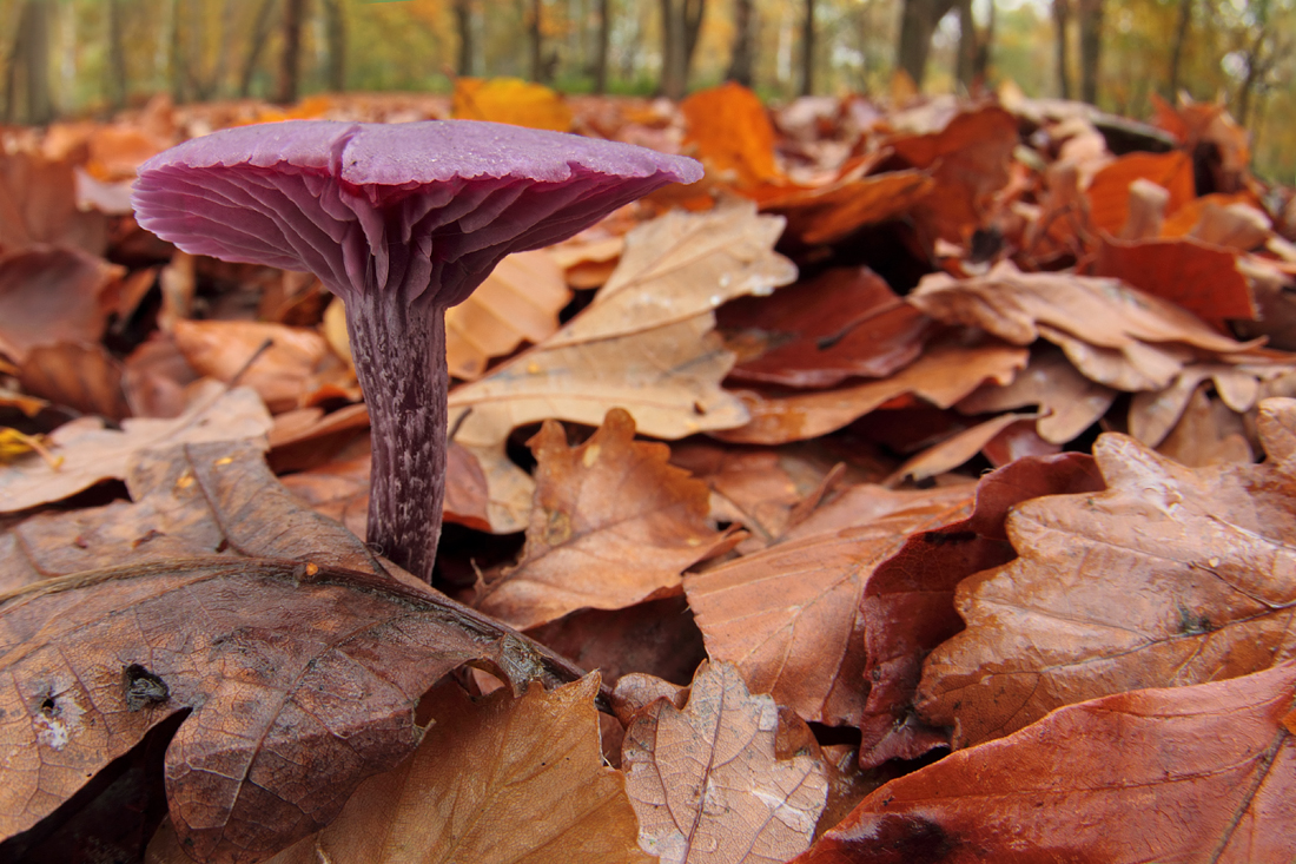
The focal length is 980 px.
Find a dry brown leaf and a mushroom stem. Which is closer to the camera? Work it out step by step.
Dry brown leaf: at (629, 348), depth: about 13.6 cm
Mushroom stem: at (403, 423), depth: about 9.2 cm
Compare the depths: 9.2 < 13.6
Closer to the camera: mushroom stem
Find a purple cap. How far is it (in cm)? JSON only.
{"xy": [391, 198], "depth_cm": 7.9}
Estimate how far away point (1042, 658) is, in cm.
7.9
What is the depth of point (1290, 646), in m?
0.075
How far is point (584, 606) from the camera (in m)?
0.096
